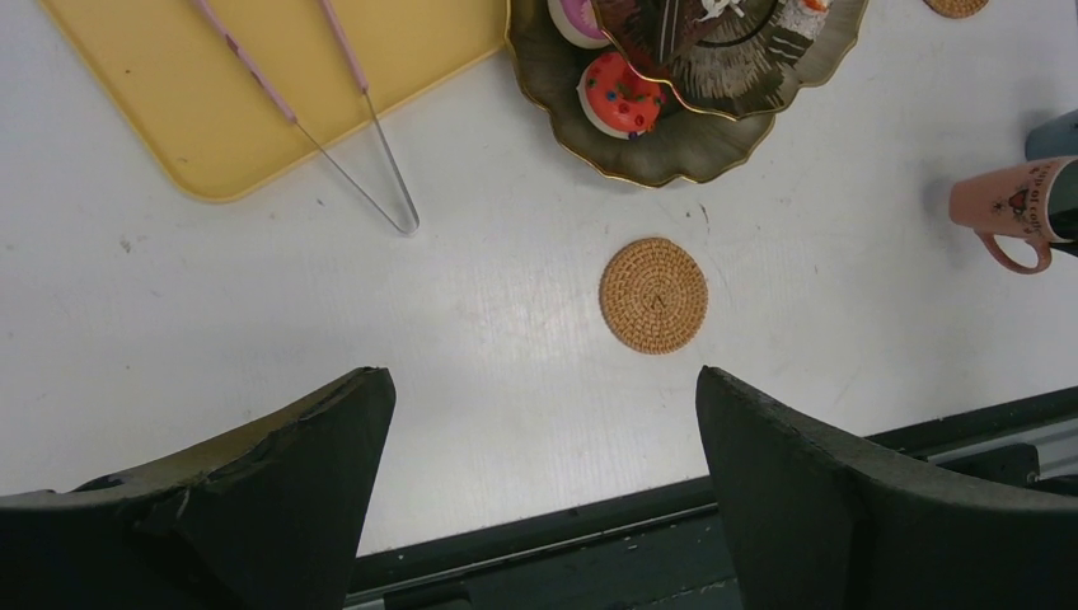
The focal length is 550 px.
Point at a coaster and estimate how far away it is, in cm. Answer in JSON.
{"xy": [652, 286], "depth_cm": 47.4}
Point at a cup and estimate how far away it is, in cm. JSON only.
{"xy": [1016, 202], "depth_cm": 45.6}
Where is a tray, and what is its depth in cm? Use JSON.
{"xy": [226, 145], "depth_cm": 39.4}
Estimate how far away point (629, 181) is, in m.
0.431
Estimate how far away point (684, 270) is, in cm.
48.1
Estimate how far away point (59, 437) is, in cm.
37.3
